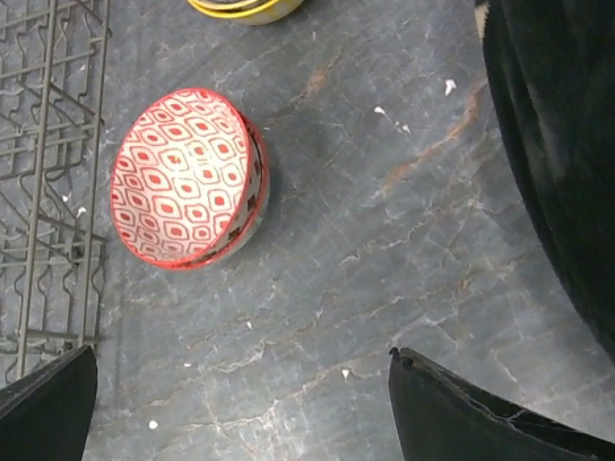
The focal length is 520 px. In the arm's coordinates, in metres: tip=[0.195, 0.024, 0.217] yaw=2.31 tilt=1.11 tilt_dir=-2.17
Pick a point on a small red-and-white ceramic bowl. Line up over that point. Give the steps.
Small red-and-white ceramic bowl: at (190, 169)
Where the gripper would land: (376, 383)
Gap right in the image ≈ -0.125 m
Gap up in the image ≈ 0.158 m
Image right, in the arm's axes = (cos(yaw), sin(yaw)) = (cos(2.31), sin(2.31)) = (-0.674, 0.739)
Image up, in the arm's axes = (-sin(yaw), cos(yaw)) = (-0.739, -0.674)
Move = gap right × image right + gap up × image up = -0.125 × (-0.674, 0.739) + 0.158 × (-0.739, -0.674) = (-0.033, -0.199) m
New position = tip + move = (0.195, 0.024) + (-0.033, -0.199) = (0.162, -0.175) m
Distance to move = √((-0.033)² + (-0.199)²) = 0.202 m
Already lined up (within 0.02 m)? 0.202 ≥ 0.02, so no
